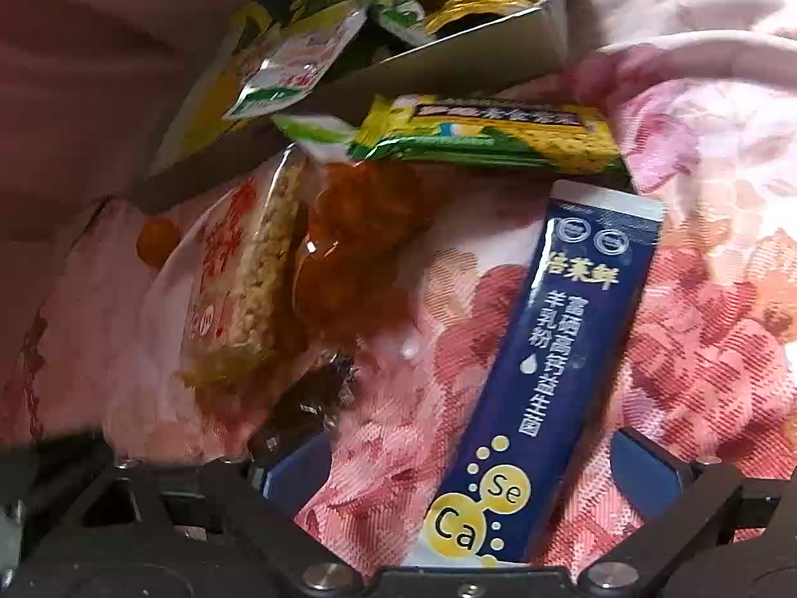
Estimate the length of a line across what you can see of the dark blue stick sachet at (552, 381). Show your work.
Physical size ≈ 3.9 cm
Opposite edges: (495, 359), (602, 401)
Size in pixels = sqrt((602 - 495)^2 + (401 - 359)^2) = 115 px
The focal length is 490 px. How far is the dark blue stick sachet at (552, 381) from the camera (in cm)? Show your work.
Depth = focal length * physical size / size in pixels = 490 * 3.9 / 115 = 16.6 cm
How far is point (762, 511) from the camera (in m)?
0.08
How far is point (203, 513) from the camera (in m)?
0.07
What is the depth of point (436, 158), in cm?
17.8
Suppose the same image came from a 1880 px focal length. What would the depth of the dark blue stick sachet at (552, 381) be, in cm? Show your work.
Depth = focal length * physical size / size in pixels = 1880 * 3.9 / 115 = 63.8 cm
